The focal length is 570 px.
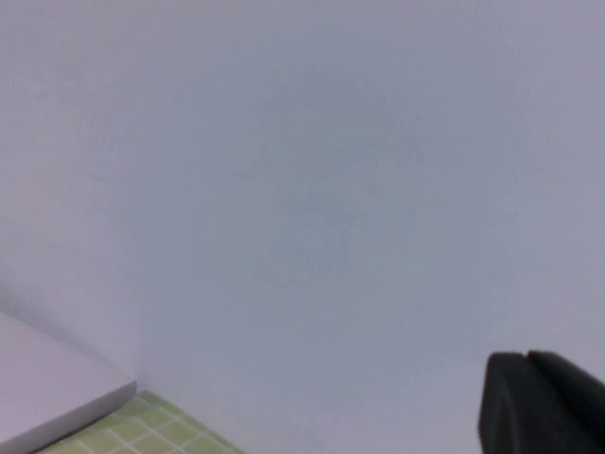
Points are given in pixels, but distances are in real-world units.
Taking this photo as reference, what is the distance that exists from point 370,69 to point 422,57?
0.144 ft

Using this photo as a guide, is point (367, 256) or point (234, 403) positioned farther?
point (234, 403)

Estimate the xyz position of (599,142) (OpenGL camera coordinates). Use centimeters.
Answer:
(20.5, 6.1, -38.6)

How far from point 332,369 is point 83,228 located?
362mm

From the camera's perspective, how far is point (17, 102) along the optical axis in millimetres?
721

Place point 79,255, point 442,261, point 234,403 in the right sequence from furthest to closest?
point 79,255 → point 234,403 → point 442,261

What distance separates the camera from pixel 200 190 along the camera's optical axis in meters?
0.588

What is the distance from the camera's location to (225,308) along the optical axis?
1.980 feet

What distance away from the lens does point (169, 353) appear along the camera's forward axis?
2.180 feet

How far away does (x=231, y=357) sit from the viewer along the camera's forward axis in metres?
0.613

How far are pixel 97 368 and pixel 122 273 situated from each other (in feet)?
0.427

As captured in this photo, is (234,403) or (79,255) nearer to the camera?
(234,403)

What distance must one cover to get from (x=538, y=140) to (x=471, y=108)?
0.174ft

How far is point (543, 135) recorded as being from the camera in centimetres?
40.3

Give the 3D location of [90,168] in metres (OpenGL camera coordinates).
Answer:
(-0.240, 0.076, -0.673)

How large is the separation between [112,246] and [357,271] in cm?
32.5

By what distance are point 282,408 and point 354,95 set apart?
0.322m

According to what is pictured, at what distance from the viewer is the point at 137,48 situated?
594 mm

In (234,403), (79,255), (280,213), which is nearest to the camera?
(280,213)

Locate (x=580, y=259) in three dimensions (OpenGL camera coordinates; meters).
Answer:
(0.204, -0.019, -0.408)

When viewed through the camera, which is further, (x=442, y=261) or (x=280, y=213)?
(x=280, y=213)

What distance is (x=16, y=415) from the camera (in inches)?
24.12

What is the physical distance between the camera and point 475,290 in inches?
17.82
